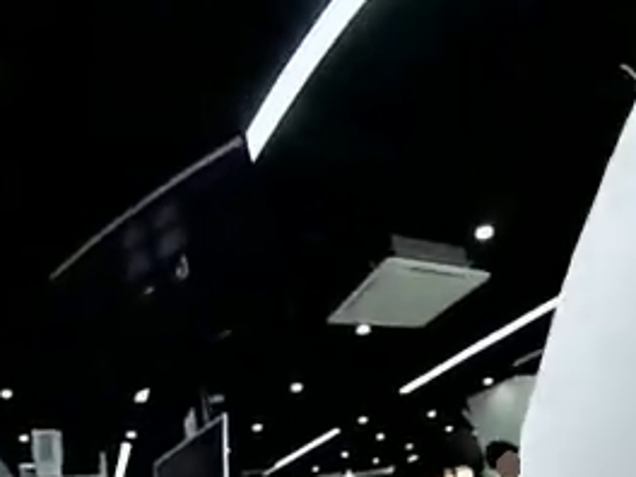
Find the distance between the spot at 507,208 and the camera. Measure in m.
approximately 3.46 metres
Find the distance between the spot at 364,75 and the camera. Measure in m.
approximately 2.50 metres
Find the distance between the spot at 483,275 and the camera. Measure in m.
approximately 3.50 metres
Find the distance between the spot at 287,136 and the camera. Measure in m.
approximately 2.79 metres
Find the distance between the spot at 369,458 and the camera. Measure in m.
approximately 5.06 metres
